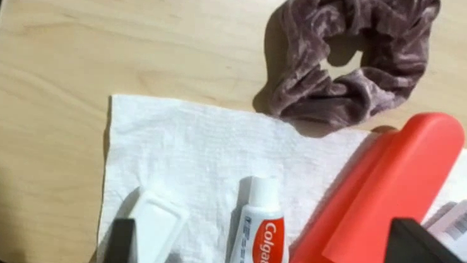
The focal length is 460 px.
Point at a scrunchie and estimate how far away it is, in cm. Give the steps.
Position in the image: (392, 38)
Opposite edges: (265, 35), (425, 72)
Apparent span = √((425 − 265)² + (72 − 35)²) = 164 px
Real span ≈ 9.6 cm
Depth = focal length × real span ÷ apparent span = 460 × 9.6 ÷ 164 = 26.9 cm
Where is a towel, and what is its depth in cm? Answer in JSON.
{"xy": [200, 139], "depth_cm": 27.7}
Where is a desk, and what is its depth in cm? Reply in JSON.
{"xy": [55, 64], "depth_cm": 26.3}
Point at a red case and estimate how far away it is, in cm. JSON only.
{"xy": [383, 208], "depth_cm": 25.9}
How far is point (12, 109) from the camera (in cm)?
26.4
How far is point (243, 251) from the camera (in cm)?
27.6
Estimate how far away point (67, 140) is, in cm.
27.0
